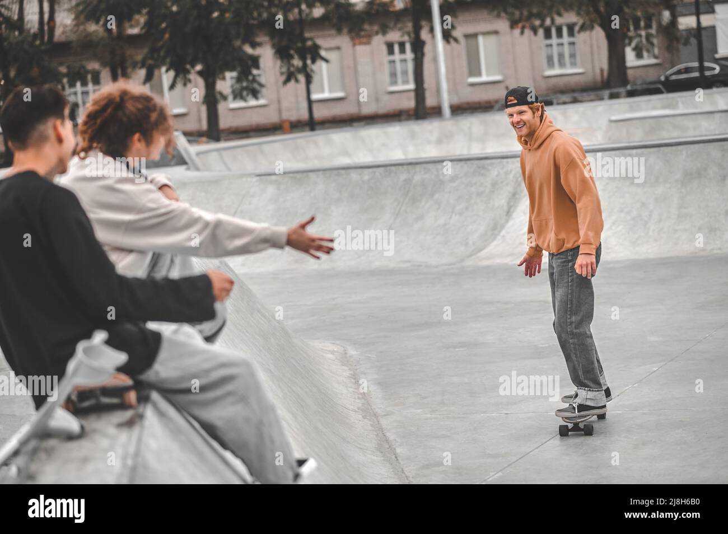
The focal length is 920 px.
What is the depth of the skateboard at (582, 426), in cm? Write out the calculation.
Endpoints: (558, 426), (606, 418)
True size ≈ 26.7 cm
Apparent size = sqrt((606 - 558)^2 + (426 - 418)^2) = 49 px
Depth = focal length * true size / apparent size = 920 * 26.7 / 49 = 501.3 cm
